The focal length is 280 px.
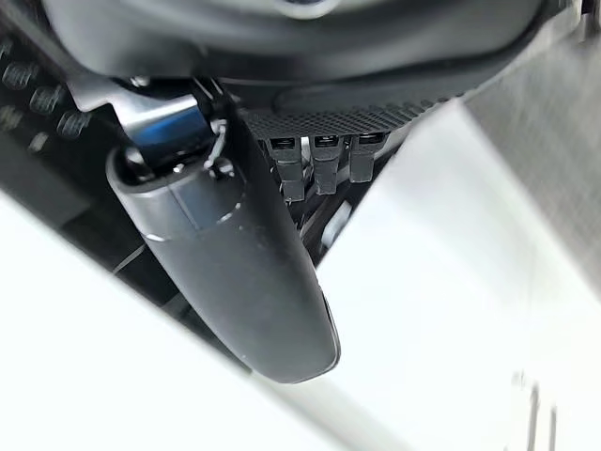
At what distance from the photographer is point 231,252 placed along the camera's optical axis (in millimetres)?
60

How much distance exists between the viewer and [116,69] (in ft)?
0.15

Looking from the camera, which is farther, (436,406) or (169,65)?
(436,406)

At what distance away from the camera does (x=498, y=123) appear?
617mm

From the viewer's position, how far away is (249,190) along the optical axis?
5.8cm

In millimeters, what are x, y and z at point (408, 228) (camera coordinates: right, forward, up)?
(164, 428, 8)

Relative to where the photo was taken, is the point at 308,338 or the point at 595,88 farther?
the point at 595,88

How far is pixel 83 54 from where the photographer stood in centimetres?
4.4

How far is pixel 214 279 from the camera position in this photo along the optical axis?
6.4cm

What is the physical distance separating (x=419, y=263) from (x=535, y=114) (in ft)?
1.47

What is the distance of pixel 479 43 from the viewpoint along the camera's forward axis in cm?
4.4

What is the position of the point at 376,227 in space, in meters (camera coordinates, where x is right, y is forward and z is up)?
(0.105, 0.391, 0.009)

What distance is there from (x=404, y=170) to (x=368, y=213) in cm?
14.5

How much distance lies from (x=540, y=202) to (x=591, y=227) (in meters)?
0.12

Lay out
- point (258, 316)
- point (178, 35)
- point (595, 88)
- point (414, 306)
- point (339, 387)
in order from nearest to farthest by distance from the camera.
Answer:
point (178, 35), point (258, 316), point (339, 387), point (414, 306), point (595, 88)

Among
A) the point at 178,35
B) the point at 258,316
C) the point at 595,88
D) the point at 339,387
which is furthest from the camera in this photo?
the point at 595,88

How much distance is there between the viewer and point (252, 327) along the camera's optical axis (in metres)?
0.07

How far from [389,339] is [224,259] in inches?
12.62

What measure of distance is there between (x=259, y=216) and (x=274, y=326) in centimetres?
3.3

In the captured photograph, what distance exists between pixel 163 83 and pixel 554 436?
0.68m

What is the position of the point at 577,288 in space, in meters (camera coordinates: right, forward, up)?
(0.730, 0.737, -0.144)

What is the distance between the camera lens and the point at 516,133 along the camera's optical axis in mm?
613

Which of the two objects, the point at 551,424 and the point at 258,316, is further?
the point at 551,424
